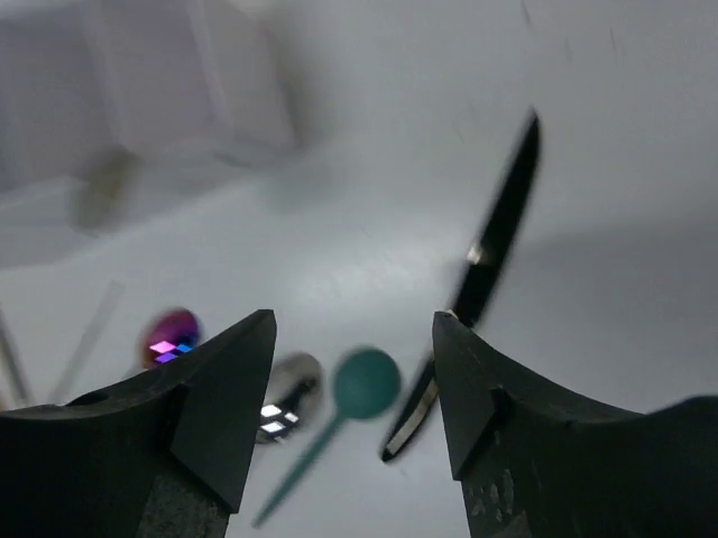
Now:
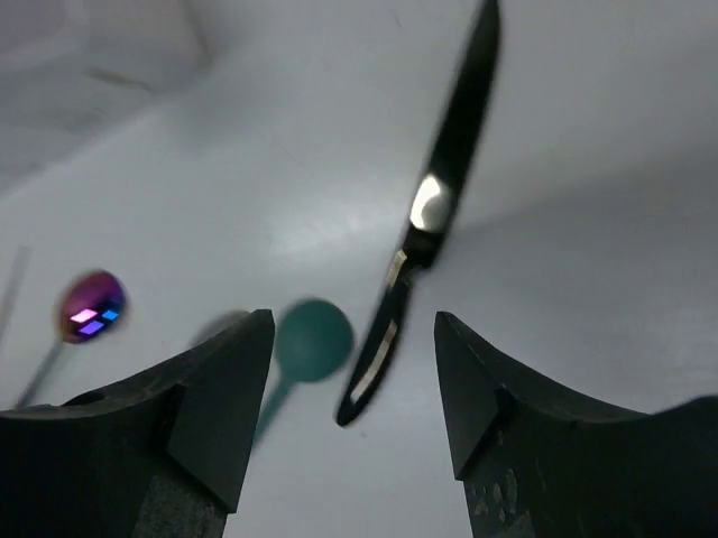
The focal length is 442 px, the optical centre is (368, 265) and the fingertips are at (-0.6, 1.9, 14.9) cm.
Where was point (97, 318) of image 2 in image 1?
[173, 351]
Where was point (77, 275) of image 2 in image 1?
[163, 311]
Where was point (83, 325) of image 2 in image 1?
[159, 355]
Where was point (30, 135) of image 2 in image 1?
[150, 195]
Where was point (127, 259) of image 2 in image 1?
[207, 301]
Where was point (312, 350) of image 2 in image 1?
[365, 391]
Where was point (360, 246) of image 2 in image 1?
[414, 301]
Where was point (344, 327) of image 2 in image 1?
[394, 372]
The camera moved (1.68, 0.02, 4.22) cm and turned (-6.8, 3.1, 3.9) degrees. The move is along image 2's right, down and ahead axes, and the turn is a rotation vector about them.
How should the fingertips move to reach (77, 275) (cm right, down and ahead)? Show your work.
Same point in image 1: (163, 311)
Lens distortion: small
Without the rotation = (163, 311) rotated by (6.8, -3.1, -3.9) degrees = (137, 274)
Disparity in x = 137 - 77 = 60 px
Pixels from centre = 137 - 368 = -231 px
Depth = (focal length · move right - pixels from centre · move ahead) / disparity = (442 · 1.68 - (-231) · 4.22) / 60 = (742.56 - (-974.82)) / 60 = 1717.38 / 60 = 28.6 cm
Right of the camera ≈ -19.1 cm
Down from the camera ≈ 0.6 cm
Offset = (right, down, depth) - fingertips = (-19.1, 0.6, 28.6) - (-0.6, 1.9, 14.9) = (-18.5, -1.3, 13.7) cm
Between the fingers? no
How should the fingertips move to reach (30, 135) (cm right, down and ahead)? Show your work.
Same point in image 1: (150, 195)
Lens distortion: small
Without the rotation = (150, 195) rotated by (6.8, -3.1, -3.9) degrees = (107, 154)
Disparity in x = 107 - 30 = 77 px
Pixels from centre = 107 - 368 = -261 px
Depth = (focal length · move right - pixels from centre · move ahead) / disparity = (442 · 1.68 - (-261) · 4.22) / 77 = (742.56 - (-1101.42)) / 77 = 1843.98 / 77 = 23.9 cm
Right of the camera ≈ -18.6 cm
Down from the camera ≈ -7.2 cm
Offset = (right, down, depth) - fingertips = (-18.6, -7.2, 23.9) - (-0.6, 1.9, 14.9) = (-18.0, -9.1, 9.0) cm
Between the fingers? no
